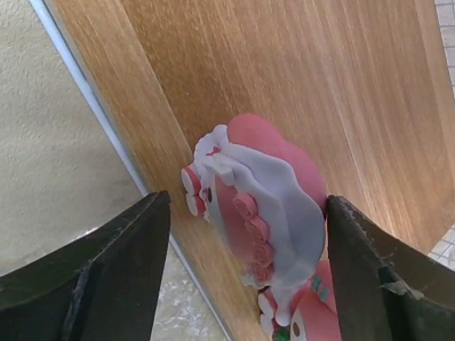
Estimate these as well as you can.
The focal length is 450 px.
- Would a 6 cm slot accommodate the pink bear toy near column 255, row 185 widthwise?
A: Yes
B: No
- A
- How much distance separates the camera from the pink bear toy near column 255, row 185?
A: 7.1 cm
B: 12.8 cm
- B
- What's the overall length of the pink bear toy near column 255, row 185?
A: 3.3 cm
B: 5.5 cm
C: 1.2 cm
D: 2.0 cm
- B
